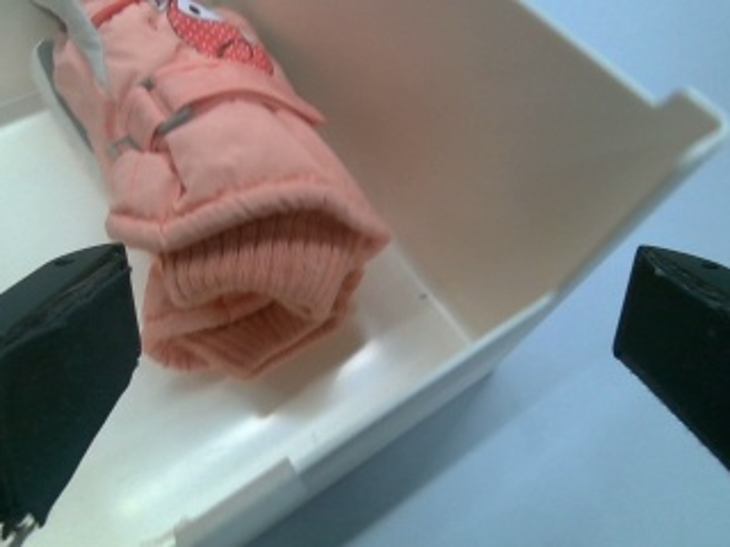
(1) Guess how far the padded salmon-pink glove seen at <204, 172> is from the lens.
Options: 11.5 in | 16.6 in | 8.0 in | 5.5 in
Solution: 5.5 in
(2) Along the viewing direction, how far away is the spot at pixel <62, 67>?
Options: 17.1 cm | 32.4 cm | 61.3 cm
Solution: 17.1 cm
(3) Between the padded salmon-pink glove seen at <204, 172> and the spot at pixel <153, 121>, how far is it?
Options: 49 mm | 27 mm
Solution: 27 mm
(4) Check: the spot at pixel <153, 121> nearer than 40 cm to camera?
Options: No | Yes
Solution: Yes
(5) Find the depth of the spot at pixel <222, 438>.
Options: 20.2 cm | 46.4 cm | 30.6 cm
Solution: 20.2 cm
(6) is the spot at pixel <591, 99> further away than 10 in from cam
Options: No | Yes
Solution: No
